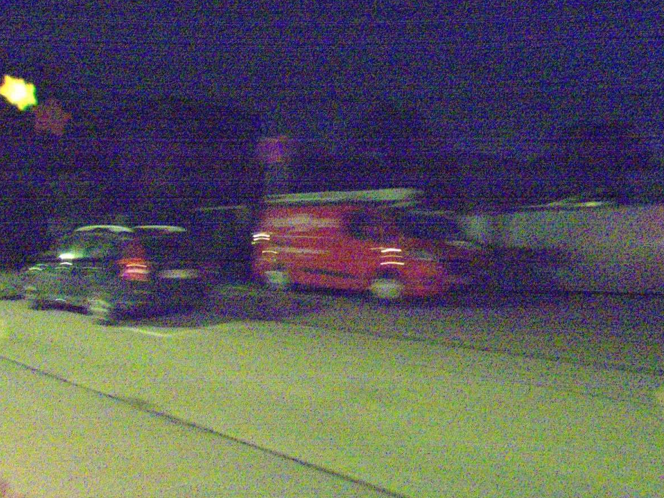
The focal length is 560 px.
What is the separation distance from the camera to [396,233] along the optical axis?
10.7 m

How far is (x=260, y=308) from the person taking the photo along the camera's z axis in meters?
10.3

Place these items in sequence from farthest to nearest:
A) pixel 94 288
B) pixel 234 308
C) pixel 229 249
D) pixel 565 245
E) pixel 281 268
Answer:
pixel 229 249, pixel 565 245, pixel 281 268, pixel 234 308, pixel 94 288

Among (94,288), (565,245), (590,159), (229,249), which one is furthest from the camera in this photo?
(590,159)

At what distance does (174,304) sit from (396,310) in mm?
4005

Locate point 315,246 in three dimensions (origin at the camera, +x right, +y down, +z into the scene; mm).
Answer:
(-357, -59, 11858)

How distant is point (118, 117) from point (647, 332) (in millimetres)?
39555

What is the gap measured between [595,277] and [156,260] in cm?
1007

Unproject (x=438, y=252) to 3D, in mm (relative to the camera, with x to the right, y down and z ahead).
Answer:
(1922, 62, 10472)

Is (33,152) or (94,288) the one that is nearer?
(94,288)

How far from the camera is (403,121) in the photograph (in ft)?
216

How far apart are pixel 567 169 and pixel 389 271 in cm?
2730

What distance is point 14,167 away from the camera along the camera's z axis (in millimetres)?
20025

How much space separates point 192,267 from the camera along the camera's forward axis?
8.74m

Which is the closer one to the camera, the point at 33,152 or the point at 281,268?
the point at 281,268

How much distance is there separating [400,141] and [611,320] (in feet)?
195

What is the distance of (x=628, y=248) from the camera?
13028 mm

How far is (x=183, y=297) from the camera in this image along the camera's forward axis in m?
8.51

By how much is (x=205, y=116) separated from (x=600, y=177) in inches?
1135

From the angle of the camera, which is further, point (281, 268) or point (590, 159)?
point (590, 159)

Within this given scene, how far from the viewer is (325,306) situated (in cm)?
1072

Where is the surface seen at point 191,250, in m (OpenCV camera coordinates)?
(-2.26, 0.03, 8.91)

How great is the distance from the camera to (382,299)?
1068cm
